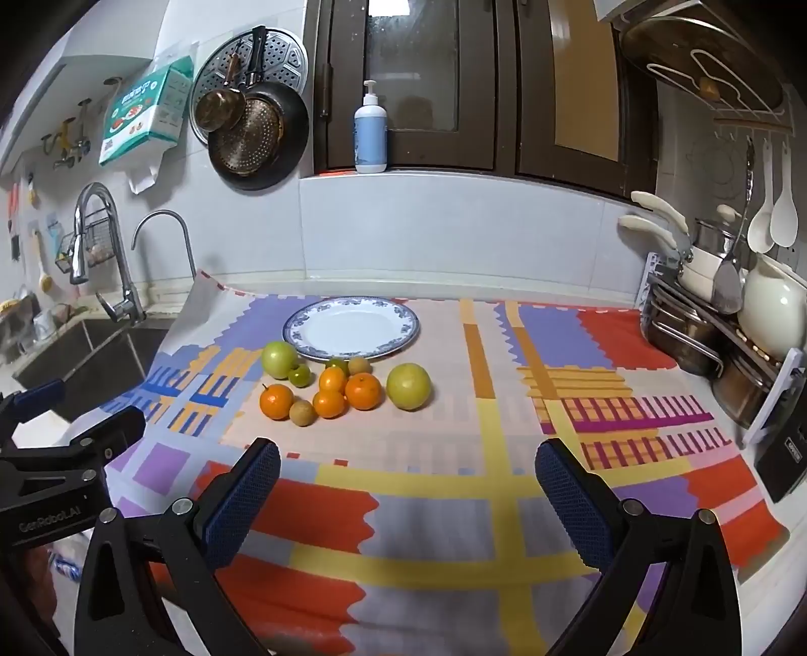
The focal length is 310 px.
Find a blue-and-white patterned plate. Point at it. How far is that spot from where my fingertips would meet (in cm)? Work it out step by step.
Where the fingertips would meet: pixel (410, 432), depth ≈ 12.9 cm
Blue-and-white patterned plate: pixel (346, 326), depth ≈ 51.3 cm
Ahead = object depth - fingertip depth = 51.3 - 12.9 = 38.4 cm
Right of the fingertips ≈ -10.5 cm
Down from the fingertips ≈ -7.0 cm
Straight-line distance = sqrt(ahead^2 + right^2 + down^2) = sqrt(38.4^2 + (-10.5)^2 + (-7.0)^2) = 40.4 cm
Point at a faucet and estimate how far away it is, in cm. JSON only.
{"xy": [169, 213], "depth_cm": 42.5}
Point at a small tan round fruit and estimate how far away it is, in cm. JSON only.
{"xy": [301, 413], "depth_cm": 31.1}
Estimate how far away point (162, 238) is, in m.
0.568
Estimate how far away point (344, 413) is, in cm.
34.0
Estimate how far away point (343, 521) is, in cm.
22.6
